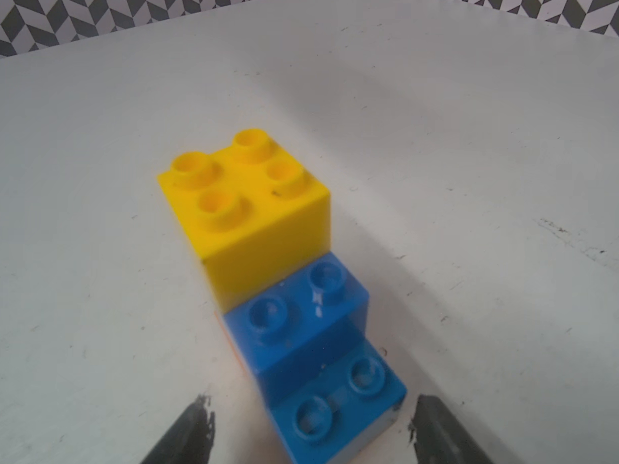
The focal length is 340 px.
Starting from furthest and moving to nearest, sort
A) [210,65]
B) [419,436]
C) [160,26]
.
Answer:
[160,26] → [210,65] → [419,436]

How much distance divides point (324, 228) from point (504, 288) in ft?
0.316

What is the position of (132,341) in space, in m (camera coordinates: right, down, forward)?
(-0.070, 0.040, 0.129)

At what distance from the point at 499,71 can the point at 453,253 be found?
20.9 cm

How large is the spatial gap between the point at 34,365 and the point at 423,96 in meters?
0.276

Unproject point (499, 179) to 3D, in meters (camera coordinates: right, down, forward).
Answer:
(0.103, -0.027, 0.194)

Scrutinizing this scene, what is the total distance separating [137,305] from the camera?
140mm

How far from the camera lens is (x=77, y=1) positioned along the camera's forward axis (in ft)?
1.244

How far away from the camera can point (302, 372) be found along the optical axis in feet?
0.291

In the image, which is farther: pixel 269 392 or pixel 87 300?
pixel 87 300

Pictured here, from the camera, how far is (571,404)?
4.62 inches

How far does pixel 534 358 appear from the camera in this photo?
12.7 centimetres

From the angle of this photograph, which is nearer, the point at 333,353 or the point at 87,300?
the point at 333,353

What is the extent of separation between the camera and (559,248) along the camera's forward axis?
160 millimetres

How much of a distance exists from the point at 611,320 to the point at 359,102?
186mm

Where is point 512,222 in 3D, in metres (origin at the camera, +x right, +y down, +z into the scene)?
(0.097, -0.005, 0.171)

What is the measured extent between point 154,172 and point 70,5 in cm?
34.5

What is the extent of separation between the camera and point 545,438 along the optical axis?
4.36 inches

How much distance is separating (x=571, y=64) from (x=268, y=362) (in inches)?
14.08

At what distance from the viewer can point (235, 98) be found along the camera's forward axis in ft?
0.858

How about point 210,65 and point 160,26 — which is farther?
point 160,26

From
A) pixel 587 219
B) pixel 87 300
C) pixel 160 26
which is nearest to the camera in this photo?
pixel 87 300

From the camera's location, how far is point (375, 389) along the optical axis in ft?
0.311
